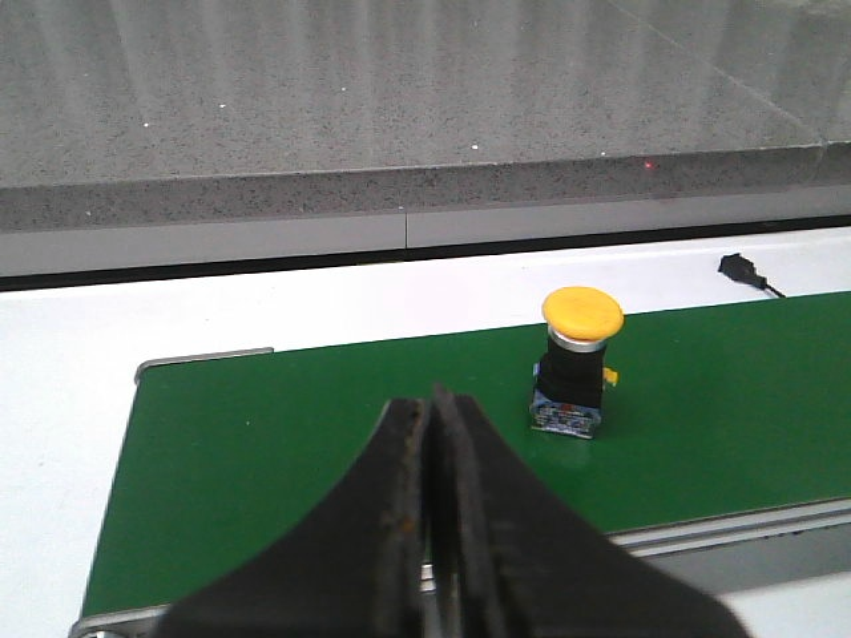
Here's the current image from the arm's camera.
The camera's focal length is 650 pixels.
Ignore everything else; how wide is the yellow button at pixel x=580, y=313, in centimeters? Tell me briefly. Best guess: 3.7 cm.
